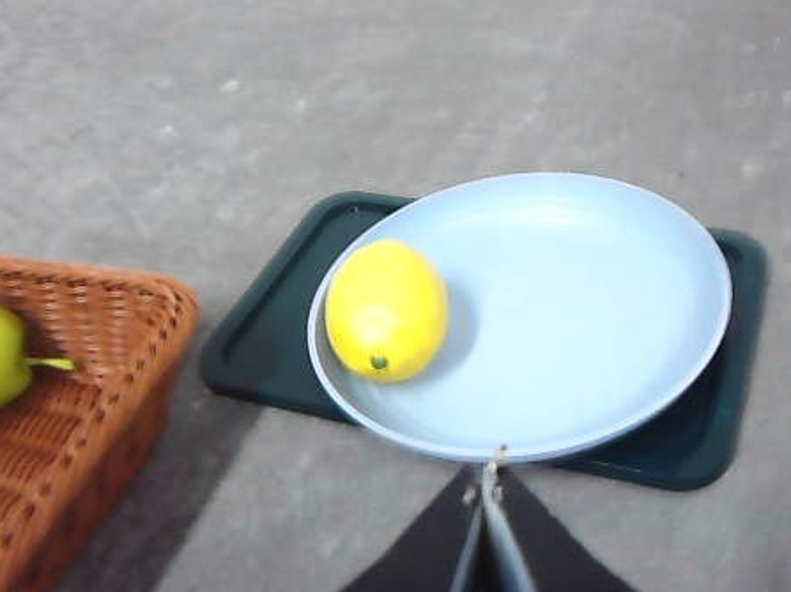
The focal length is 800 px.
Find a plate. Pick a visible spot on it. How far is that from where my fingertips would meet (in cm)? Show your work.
Where the fingertips would meet: pixel (491, 522), depth: about 12.3 cm
Plate: pixel (590, 288), depth: about 40.2 cm
Ahead = object depth - fingertip depth = 40.2 - 12.3 = 27.9 cm
Right of the fingertips: about 5.2 cm
Down from the fingertips: about -5.1 cm
Total distance = sqrt(ahead^2 + right^2 + down^2) = sqrt(27.9^2 + 5.2^2 + (-5.1)^2) = 28.8 cm
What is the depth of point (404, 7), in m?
0.715
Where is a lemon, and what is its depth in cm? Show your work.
Pixel: (386, 299)
Edge pixels: (326, 310), (446, 310)
Span in pixels = 446 - 326 = 120 px
Real span: about 5.4 cm
Depth = focal length * real span / span in pixels = 800 * 5.4 / 120 = 36.0 cm
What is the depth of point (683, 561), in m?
0.305
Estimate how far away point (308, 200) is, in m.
0.520
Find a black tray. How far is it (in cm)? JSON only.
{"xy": [255, 361], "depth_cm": 41.0}
